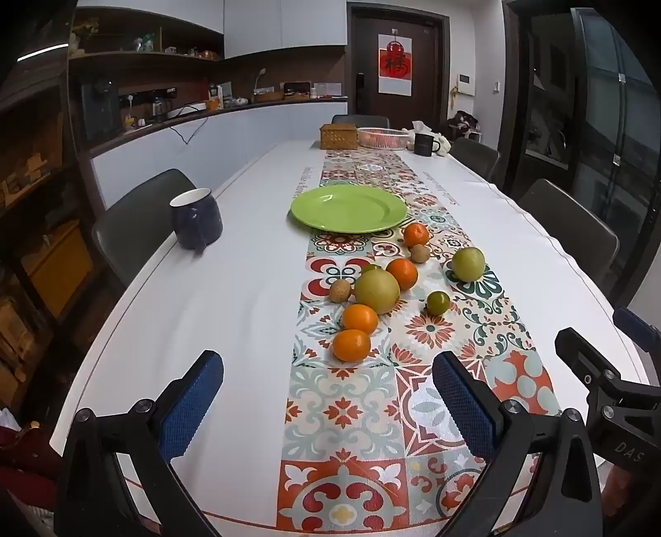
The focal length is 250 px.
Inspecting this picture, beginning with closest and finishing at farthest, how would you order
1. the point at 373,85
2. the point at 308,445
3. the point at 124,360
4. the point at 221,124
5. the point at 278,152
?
the point at 308,445
the point at 124,360
the point at 278,152
the point at 221,124
the point at 373,85

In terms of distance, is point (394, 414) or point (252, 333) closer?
point (394, 414)

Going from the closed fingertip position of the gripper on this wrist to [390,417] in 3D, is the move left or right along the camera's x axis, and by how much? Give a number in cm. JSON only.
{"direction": "right", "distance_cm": 5.4}

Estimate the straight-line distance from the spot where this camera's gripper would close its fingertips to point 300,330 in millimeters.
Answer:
143

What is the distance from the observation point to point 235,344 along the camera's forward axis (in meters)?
0.25

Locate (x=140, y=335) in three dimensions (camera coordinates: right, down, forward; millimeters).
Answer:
(-240, 70, 255)

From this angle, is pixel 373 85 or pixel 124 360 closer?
pixel 124 360

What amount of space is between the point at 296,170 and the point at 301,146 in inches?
16.84

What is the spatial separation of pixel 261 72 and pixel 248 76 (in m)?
0.13

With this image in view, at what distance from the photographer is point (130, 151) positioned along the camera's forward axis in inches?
27.88

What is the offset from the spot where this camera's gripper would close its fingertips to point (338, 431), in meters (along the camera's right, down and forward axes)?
(0.010, 0.090, 0.053)

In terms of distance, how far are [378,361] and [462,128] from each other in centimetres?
234.2

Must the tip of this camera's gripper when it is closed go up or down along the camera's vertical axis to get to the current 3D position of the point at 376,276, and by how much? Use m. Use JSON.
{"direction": "up", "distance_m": 0.040}

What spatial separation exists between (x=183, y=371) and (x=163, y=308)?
0.376 feet

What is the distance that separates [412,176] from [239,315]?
0.65 m

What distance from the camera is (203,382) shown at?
8.7 cm

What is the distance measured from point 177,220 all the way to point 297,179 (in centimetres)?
38.8

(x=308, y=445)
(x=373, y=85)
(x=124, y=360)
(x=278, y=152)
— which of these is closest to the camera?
(x=308, y=445)

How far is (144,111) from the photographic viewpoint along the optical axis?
1031mm

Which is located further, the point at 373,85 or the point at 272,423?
the point at 373,85

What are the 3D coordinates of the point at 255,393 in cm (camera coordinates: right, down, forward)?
(-6.6, 10.3, 21.2)

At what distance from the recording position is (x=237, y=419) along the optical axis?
0.19 m

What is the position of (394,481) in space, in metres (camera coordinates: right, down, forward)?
(0.052, 0.155, 0.146)

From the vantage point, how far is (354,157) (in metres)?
0.86

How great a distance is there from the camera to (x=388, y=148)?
1.01m

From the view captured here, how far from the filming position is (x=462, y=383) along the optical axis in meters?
0.08

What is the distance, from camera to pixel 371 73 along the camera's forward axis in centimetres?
181.9
